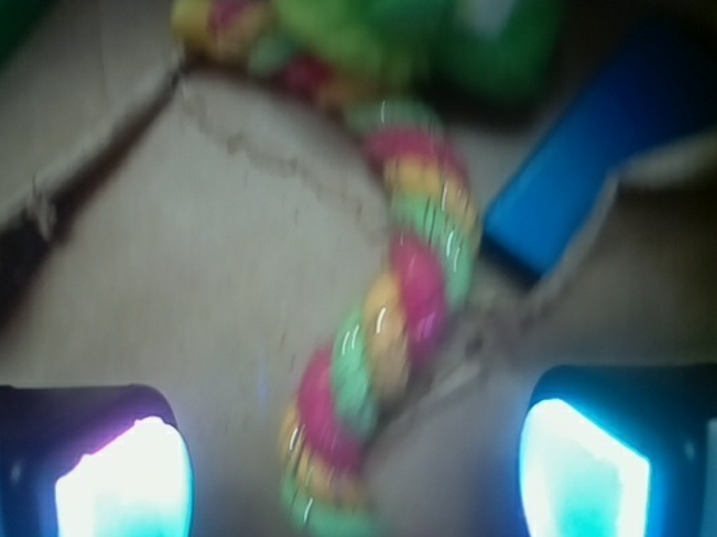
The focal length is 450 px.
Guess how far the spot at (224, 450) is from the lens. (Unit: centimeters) Roughly 10.4 cm from the viewpoint.
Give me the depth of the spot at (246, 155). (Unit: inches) Looks like 4.4 in.
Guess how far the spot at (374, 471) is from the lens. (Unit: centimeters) Roughly 9.8 cm from the viewpoint.
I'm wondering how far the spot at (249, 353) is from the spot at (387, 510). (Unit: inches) They're about 1.8 in apart.
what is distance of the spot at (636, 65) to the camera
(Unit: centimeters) Maybe 9.7 cm.
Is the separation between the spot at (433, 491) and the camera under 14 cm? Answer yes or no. yes
